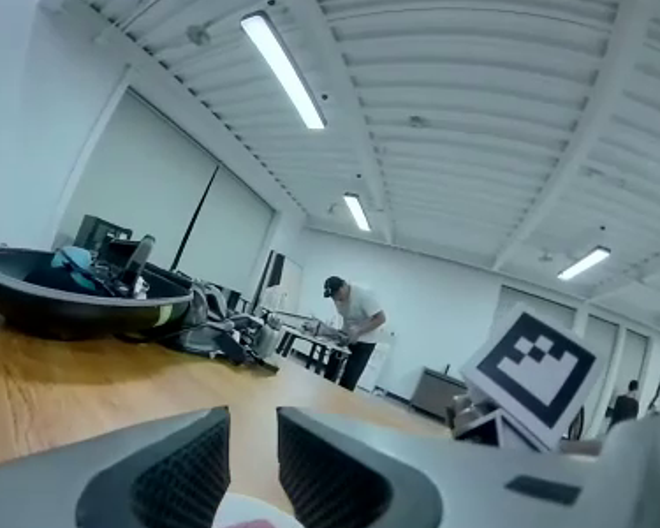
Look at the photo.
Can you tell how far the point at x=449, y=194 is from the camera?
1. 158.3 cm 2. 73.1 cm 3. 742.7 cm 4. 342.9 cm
4.
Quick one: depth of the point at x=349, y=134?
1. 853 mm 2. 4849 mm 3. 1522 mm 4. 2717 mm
4.
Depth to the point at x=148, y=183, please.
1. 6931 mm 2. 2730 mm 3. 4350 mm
2.
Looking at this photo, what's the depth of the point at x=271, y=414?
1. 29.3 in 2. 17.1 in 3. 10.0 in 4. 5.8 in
2.
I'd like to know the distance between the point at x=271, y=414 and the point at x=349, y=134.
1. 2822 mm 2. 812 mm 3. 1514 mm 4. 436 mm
1.
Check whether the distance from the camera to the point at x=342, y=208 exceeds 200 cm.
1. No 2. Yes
2.
